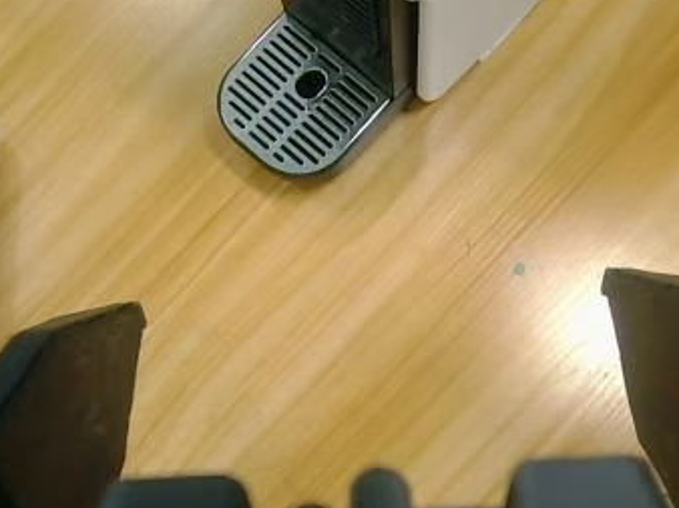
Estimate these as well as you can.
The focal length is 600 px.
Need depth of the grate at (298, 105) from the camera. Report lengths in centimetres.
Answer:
33.9 centimetres.
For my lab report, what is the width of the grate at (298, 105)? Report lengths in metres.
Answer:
0.082 metres.
